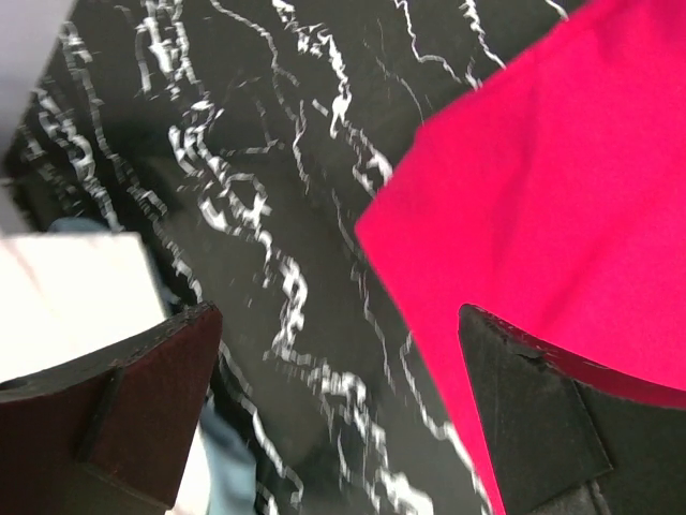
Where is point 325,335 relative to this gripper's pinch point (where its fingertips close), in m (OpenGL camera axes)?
(-0.010, -0.026, -0.106)

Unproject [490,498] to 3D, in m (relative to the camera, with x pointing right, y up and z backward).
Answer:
(0.079, -0.128, -0.223)

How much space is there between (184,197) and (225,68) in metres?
0.092

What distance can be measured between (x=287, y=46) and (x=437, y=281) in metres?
0.148

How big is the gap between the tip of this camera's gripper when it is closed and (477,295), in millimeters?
84

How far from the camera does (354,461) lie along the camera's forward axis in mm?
266

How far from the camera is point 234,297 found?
0.287m

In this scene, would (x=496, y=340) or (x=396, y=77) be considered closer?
(x=496, y=340)

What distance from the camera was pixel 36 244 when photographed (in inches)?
11.12

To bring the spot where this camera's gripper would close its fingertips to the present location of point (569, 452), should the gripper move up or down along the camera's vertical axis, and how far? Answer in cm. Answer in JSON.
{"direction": "down", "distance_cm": 1.7}

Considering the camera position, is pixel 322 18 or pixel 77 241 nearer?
pixel 322 18

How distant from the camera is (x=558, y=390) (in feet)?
0.272

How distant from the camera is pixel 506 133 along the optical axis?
0.180 m

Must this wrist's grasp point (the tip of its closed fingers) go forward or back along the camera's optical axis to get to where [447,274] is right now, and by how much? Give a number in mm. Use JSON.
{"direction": "forward", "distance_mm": 57}

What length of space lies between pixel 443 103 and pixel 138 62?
217 millimetres

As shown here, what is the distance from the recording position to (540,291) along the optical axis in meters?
0.186

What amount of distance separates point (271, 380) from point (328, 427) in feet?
0.165

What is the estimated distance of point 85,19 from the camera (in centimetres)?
30.0

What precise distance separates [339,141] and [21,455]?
19.1cm

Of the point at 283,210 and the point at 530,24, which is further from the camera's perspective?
the point at 283,210

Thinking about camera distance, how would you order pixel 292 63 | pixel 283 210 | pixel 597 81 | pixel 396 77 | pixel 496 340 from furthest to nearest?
pixel 283 210, pixel 292 63, pixel 396 77, pixel 597 81, pixel 496 340

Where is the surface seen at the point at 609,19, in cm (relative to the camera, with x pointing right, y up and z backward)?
(9.8, 8.9, -15.3)

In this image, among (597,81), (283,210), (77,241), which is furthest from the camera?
(77,241)

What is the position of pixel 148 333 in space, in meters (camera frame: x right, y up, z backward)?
(-0.052, -0.019, -0.111)

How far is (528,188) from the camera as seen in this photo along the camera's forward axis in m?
0.179

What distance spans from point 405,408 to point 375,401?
1.9cm

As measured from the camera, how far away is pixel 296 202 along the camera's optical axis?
9.58 inches
